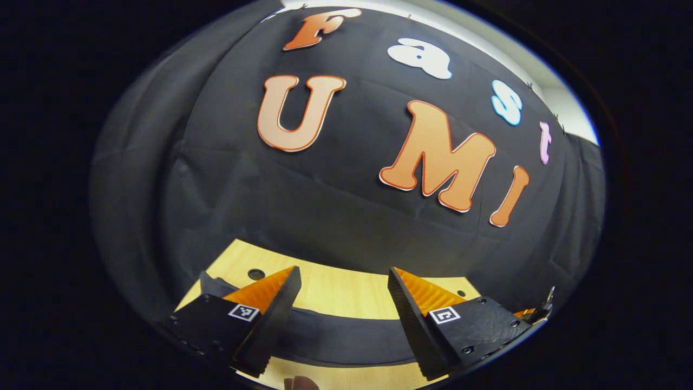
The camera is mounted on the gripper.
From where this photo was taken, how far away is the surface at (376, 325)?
about 36.9 cm
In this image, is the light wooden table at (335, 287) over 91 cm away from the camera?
no
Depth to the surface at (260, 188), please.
about 63.9 cm
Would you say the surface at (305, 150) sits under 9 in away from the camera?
no
